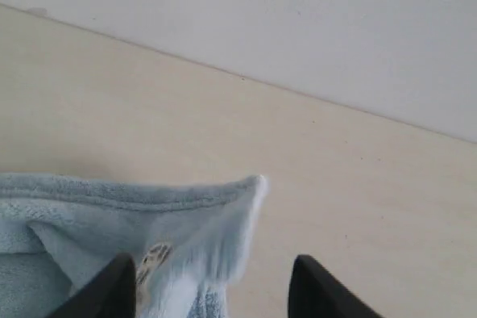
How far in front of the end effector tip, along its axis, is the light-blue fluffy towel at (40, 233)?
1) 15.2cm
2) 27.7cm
1
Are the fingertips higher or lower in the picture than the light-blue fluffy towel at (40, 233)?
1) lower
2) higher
1
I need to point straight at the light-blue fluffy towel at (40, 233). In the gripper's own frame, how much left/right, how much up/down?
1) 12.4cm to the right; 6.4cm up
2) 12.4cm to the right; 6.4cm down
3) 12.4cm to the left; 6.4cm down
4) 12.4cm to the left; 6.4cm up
3
